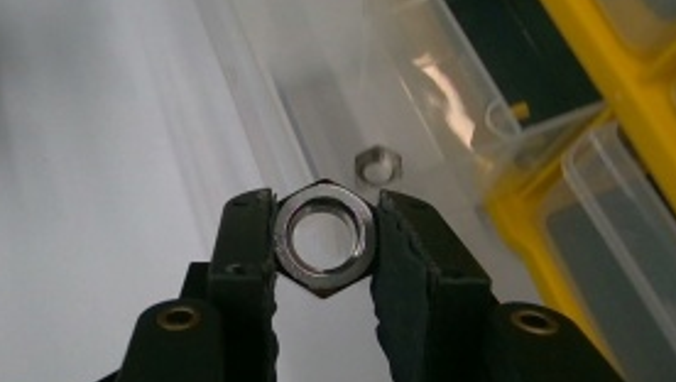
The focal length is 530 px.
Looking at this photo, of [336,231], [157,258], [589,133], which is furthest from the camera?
[157,258]

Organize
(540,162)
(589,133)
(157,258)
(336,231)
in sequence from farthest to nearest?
(157,258) > (540,162) > (589,133) > (336,231)

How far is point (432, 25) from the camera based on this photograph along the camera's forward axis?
0.206 meters

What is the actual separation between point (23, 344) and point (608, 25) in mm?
274

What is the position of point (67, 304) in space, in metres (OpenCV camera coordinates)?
(-0.135, 0.057, 0.251)

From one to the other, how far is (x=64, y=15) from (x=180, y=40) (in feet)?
0.257

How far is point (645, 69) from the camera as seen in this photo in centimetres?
15.9

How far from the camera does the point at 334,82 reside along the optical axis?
0.295 m

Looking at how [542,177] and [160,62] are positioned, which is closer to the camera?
[542,177]

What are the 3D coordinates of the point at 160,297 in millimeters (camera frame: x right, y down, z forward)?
(-87, 52, 253)

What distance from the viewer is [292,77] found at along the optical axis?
0.297 metres

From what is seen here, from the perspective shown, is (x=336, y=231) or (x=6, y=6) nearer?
(x=336, y=231)

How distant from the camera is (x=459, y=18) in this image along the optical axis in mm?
286

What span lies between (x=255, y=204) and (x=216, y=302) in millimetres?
25

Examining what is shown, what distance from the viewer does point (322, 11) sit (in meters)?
0.263

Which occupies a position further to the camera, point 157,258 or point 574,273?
point 157,258

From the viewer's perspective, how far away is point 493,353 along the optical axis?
0.227ft

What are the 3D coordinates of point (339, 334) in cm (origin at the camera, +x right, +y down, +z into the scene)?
(0.0, 6.7, 25.0)

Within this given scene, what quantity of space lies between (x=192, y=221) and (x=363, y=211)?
0.188 metres

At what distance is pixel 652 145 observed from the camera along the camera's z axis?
159 millimetres

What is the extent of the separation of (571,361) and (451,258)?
20 mm

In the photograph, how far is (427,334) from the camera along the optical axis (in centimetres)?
7.4

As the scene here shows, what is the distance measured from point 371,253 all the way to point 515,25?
0.224m
